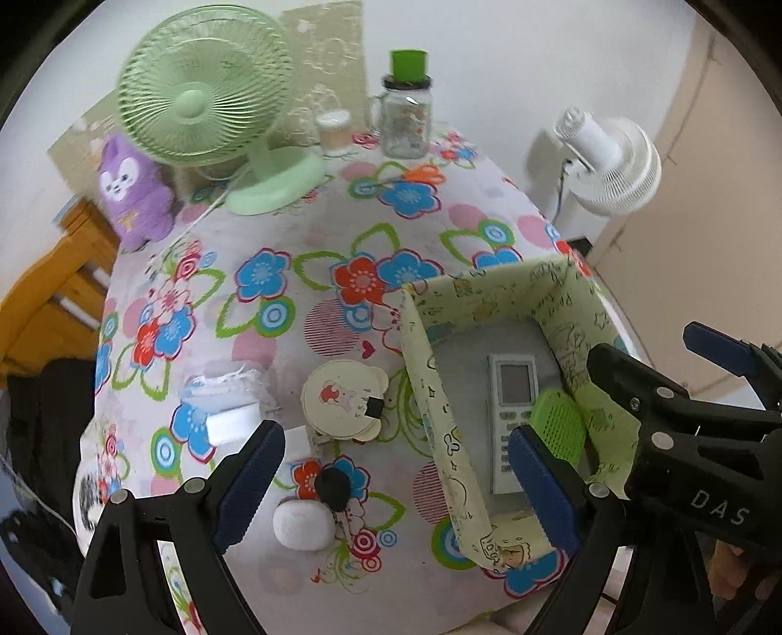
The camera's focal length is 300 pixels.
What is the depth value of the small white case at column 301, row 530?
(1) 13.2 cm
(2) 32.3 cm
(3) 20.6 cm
(3) 20.6 cm
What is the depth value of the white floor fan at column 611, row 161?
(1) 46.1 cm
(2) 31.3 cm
(1) 46.1 cm
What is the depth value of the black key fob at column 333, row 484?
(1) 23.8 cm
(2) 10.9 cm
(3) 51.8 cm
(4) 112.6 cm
(1) 23.8 cm
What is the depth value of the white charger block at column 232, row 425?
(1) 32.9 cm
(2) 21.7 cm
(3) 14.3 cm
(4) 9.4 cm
(2) 21.7 cm
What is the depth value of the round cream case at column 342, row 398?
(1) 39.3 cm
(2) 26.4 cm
(2) 26.4 cm
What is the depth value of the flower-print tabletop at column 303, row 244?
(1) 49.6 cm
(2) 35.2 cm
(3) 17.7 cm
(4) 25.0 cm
(2) 35.2 cm
